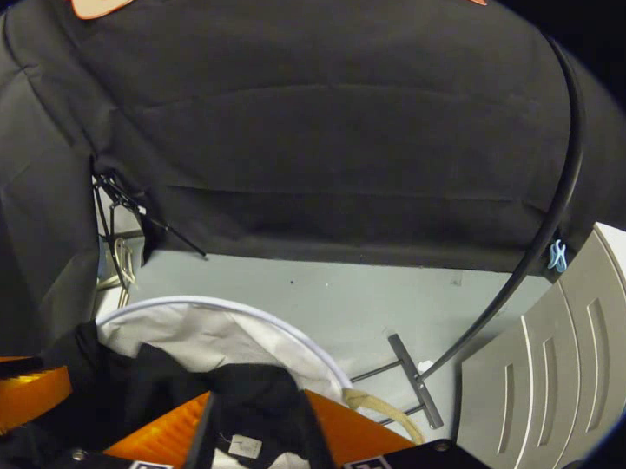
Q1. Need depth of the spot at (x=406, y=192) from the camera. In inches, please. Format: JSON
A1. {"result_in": 28.3}

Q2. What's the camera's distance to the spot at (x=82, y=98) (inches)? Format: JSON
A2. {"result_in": 20.2}

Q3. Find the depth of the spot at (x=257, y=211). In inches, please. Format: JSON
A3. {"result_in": 31.6}

